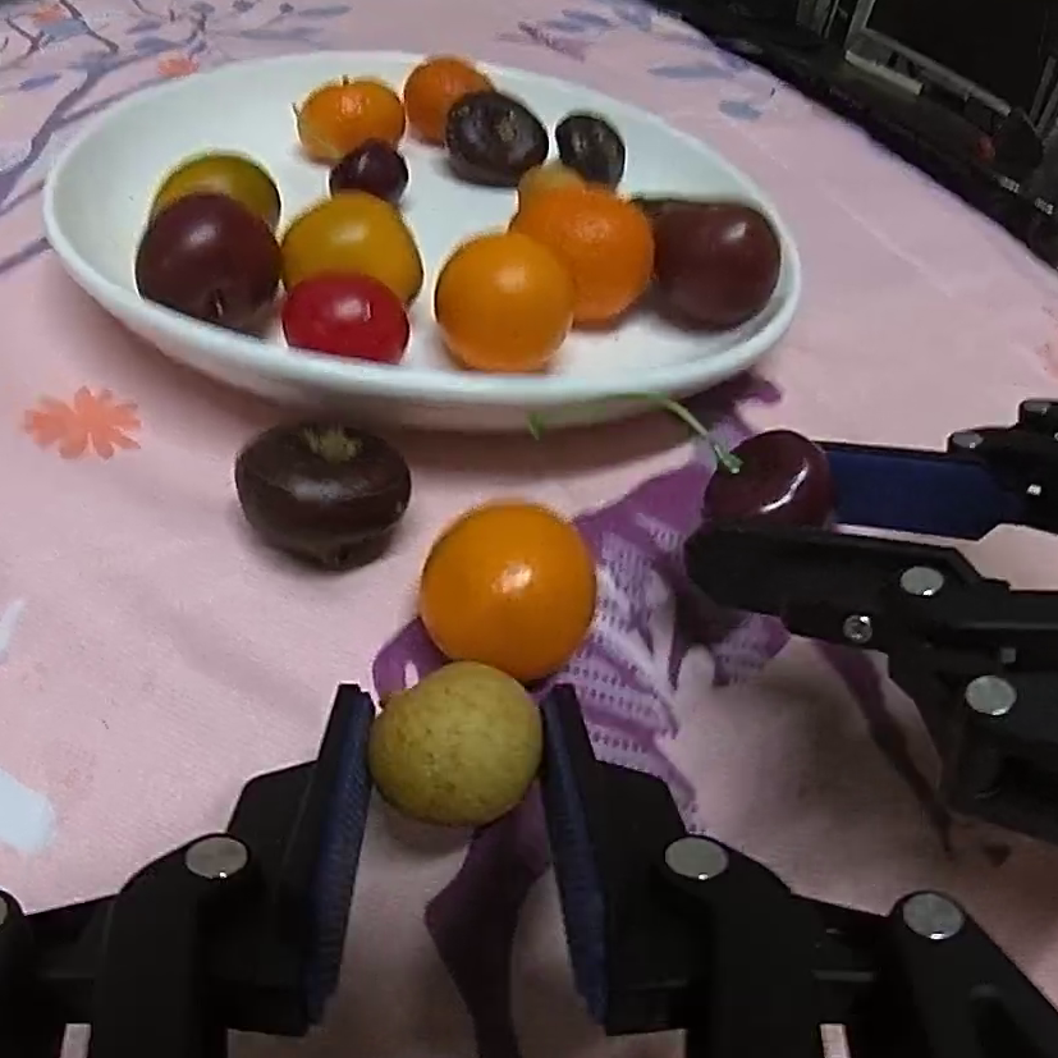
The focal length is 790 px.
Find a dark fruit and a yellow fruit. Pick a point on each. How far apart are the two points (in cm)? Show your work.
Dark fruit: pixel (323, 490), depth ≈ 15.7 cm
Yellow fruit: pixel (454, 747), depth ≈ 10.5 cm
Difference in the image plane ≈ 4.5 cm
Depth difference = 15.7 - 10.5 = 5.2 cm
Straight-line distance = sqrt(difference in the image plane^2 + depth difference^2) = sqrt(4.5^2 + 5.2^2) = 6.9 cm
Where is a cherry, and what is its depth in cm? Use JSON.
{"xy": [770, 475], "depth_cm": 14.6}
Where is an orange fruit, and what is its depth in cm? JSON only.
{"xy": [509, 587], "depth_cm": 14.4}
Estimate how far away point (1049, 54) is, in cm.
76.0
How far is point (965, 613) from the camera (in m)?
0.10
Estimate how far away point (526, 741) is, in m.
0.11
